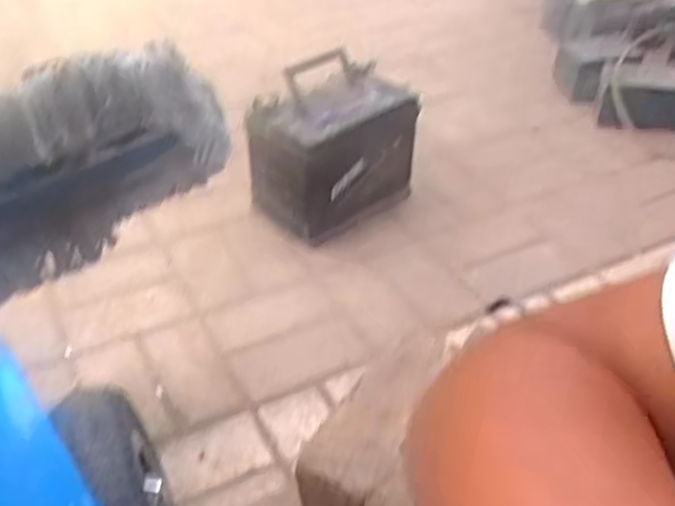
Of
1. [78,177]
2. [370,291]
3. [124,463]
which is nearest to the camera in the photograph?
[124,463]

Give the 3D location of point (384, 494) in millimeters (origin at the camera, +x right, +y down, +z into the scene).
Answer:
(45, 236, 721)

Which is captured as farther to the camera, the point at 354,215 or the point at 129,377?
the point at 354,215

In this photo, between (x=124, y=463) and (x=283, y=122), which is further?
(x=283, y=122)

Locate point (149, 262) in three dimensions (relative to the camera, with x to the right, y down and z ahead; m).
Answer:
(-0.311, 0.015, 1.201)

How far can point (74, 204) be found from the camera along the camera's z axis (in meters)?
0.762

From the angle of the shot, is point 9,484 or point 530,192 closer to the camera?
point 9,484

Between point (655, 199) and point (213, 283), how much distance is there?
783 millimetres

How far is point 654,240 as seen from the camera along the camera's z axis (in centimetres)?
122.8

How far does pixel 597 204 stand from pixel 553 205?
81 mm

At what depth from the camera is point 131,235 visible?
3.941ft

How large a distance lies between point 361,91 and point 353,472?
0.678 metres

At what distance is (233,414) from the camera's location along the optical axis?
0.985 m

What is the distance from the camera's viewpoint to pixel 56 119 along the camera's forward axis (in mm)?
674

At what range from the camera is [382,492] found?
72.3 centimetres

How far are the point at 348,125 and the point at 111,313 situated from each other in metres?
0.464

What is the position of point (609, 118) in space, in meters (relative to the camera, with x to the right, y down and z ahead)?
(0.523, -0.259, 1.443)

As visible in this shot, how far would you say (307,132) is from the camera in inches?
43.63

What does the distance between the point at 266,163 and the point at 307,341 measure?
30.6cm

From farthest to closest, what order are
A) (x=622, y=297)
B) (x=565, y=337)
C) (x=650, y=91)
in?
(x=650, y=91) → (x=622, y=297) → (x=565, y=337)

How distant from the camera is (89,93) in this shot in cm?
67.3

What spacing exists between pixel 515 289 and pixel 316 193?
0.342m

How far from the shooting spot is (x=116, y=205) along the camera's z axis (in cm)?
81.0
